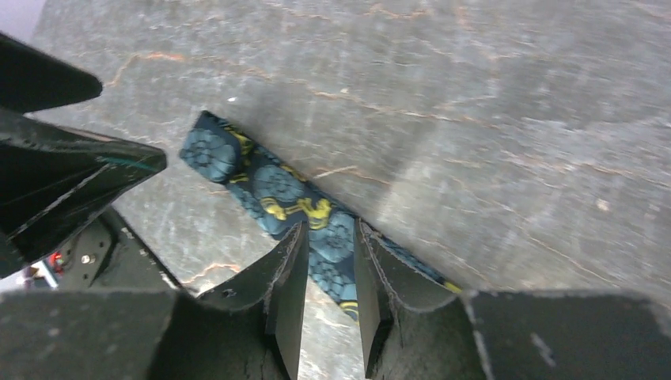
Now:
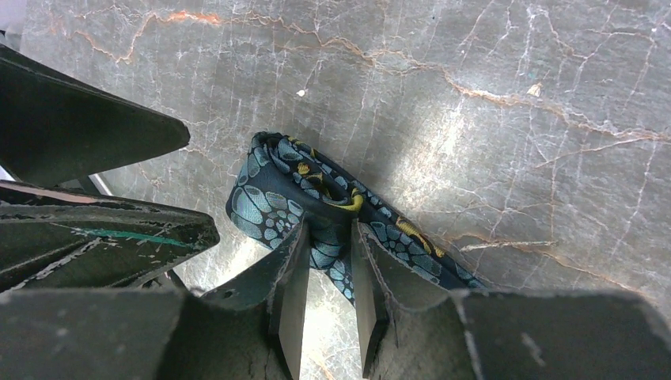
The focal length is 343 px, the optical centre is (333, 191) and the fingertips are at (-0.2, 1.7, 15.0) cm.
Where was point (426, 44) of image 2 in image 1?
[297, 70]
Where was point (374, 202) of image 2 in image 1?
[268, 155]
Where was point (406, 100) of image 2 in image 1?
[287, 100]
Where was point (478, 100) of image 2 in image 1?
[321, 97]
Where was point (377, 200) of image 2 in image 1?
[270, 155]
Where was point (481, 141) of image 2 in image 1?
[323, 118]
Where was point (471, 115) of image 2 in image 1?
[318, 104]
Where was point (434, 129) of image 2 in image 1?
[301, 113]
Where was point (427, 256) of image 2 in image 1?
[296, 180]
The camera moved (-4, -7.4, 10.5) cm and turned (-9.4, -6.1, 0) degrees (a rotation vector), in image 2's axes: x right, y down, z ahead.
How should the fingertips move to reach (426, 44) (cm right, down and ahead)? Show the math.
Same point in image 1: (297, 70)
Lens distortion: small
Corrected for the turn = (297, 70) rotated by (9.4, 6.1, 0) degrees = (332, 3)
Shift in x = 332 − 426 = -94 px
Pixels from centre = 332 − 333 = -1 px
Depth = (focal length × move right − pixels from centre × move ahead) / shift = (343 × (-4) − (-1) × 10.5) / (-94) = (-1372 − (-10.5)) / (-94) = -1361.5 / (-94) = 14.5 cm
Right of the camera = (x − centre x) × depth / focal length = (426 − 333) × 14.5 / 343 = 3.9 cm
Down from the camera = (y − centre y) × depth / focal length = (44 − 191) × 14.5 / 343 = -6.2 cm
From the fingertips = (right, down, depth) − fingertips = (3.9, -6.2, 14.5) − (-0.2, 1.7, 15.0) = (4.1, -7.9, -0.5) cm
If I closed now, would that point be between the fingertips? no
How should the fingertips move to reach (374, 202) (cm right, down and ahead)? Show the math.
Same point in image 1: (268, 155)
Lens distortion: small
Corrected for the turn = (268, 155) rotated by (9.4, 6.1, 0) degrees = (304, 97)
Shift in y = 97 − 202 = -105 px
Pixels from centre = 97 − 191 = -94 px
Depth = (focal length × move down − pixels from centre × move ahead) / shift = (343 × (-7.4) − (-94) × 10.5) / (-105) = (-2538.2 − (-987)) / (-105) = -1551.2 / (-105) = 14.8 cm
Right of the camera = (x − centre x) × depth / focal length = (374 − 333) × 14.8 / 343 = 1.8 cm
Down from the camera = (y − centre y) × depth / focal length = (202 − 191) × 14.8 / 343 = 0.5 cm
From the fingertips = (right, down, depth) − fingertips = (1.8, 0.5, 14.8) − (-0.2, 1.7, 15.0) = (2.0, -1.2, -0.2) cm
If I closed now, would that point be between the fingertips? maybe
